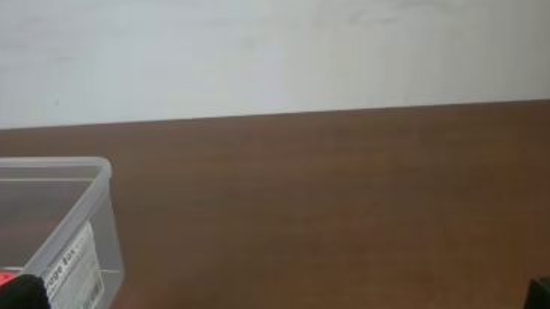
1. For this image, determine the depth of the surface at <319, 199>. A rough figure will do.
455 mm or so.
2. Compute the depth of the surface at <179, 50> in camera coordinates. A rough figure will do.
It's about 599 mm away.
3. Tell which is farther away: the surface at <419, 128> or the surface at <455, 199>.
It would be the surface at <419, 128>.
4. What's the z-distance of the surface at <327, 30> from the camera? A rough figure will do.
Somewhere near 575 mm.
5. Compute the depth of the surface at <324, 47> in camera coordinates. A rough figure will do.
It's 585 mm away.
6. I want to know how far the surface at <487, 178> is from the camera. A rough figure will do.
About 461 mm from the camera.
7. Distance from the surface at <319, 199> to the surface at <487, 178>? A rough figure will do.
~161 mm
